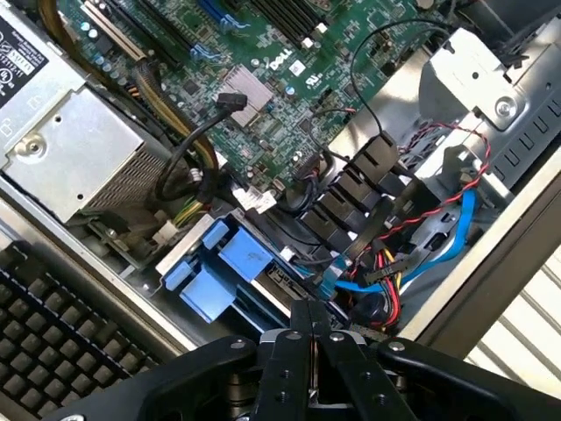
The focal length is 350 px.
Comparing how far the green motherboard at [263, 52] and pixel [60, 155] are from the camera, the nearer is pixel [60, 155].
